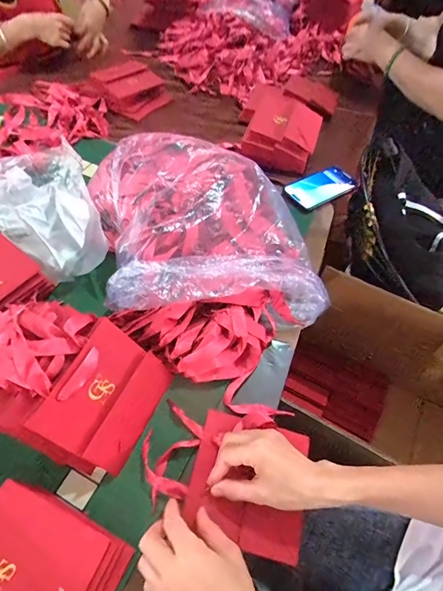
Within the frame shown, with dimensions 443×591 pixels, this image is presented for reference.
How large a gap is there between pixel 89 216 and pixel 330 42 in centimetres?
102.6

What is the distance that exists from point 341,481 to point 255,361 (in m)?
0.177

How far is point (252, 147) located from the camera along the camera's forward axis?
728 millimetres

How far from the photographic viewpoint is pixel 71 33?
0.979 metres

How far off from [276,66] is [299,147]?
48.0 centimetres

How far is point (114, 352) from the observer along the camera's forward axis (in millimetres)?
419

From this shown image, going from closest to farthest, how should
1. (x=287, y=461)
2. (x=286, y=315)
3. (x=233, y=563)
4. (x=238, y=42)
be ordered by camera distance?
(x=233, y=563), (x=287, y=461), (x=286, y=315), (x=238, y=42)

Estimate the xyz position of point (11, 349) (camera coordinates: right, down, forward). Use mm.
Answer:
(-222, 57, 364)

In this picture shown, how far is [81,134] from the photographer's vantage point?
2.610ft

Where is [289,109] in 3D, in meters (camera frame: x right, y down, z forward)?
(0.147, -0.404, 0.749)

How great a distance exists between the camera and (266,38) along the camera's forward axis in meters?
1.032

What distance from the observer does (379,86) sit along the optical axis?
99.5 centimetres

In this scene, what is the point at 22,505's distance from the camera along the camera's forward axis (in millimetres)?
370

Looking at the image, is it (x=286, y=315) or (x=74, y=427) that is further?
(x=286, y=315)

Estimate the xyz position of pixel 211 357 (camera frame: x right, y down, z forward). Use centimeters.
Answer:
(-1.4, 8.6, 48.0)

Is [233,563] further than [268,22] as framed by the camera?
No

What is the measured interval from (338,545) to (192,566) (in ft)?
0.704

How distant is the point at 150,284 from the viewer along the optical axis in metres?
0.469

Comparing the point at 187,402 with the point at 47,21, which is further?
the point at 47,21

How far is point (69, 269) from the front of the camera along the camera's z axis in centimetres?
54.4

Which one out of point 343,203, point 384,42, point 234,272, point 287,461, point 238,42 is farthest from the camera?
point 238,42

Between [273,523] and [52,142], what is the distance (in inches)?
32.43

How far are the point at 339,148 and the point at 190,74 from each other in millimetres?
467
